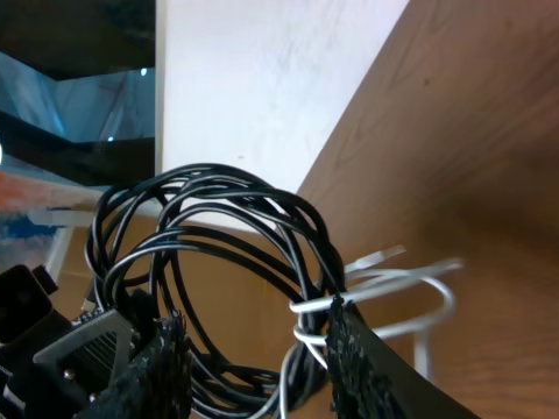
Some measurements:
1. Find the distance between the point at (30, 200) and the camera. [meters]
That's 1.001 m.
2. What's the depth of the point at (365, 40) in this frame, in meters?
Maybe 0.603 m.
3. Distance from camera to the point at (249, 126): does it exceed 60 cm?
Yes.
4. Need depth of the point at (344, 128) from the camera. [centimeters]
70.4 cm, roughly.
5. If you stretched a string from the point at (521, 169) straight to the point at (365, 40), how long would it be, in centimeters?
Straight line: 38.2 cm.
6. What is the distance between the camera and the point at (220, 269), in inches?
The point at (220, 269) sits about 42.8 in away.
